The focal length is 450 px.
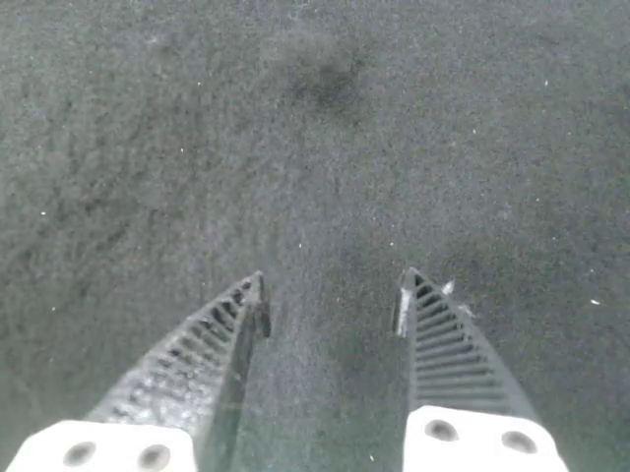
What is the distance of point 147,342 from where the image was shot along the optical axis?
6.12 inches

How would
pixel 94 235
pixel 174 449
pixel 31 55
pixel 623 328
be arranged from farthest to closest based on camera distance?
pixel 31 55, pixel 94 235, pixel 623 328, pixel 174 449

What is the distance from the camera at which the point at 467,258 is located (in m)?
0.152

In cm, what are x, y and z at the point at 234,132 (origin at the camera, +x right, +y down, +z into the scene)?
(-2.9, -3.7, 17.1)

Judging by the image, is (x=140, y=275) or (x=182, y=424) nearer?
(x=182, y=424)

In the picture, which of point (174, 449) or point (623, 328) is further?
point (623, 328)

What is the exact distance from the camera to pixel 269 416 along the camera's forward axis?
0.482ft

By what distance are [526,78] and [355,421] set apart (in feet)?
0.445

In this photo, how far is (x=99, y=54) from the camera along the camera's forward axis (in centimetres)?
18.4

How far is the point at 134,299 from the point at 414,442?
0.381 ft

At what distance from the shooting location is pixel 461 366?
3.80 inches

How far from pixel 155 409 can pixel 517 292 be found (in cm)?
11.9

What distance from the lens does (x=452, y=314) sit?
111mm

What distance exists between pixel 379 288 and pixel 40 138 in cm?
14.4

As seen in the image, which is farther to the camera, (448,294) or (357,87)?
(357,87)

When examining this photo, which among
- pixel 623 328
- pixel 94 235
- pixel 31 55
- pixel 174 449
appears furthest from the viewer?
pixel 31 55

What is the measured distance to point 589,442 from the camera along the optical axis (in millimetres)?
137

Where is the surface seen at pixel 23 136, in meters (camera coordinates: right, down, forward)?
(-0.114, -0.037, 0.178)

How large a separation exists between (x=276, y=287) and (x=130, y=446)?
8.9cm

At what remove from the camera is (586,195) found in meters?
0.154

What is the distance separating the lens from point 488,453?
74 mm

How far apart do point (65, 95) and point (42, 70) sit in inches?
0.66

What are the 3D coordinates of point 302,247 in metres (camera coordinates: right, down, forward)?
(-0.002, 0.006, 0.158)
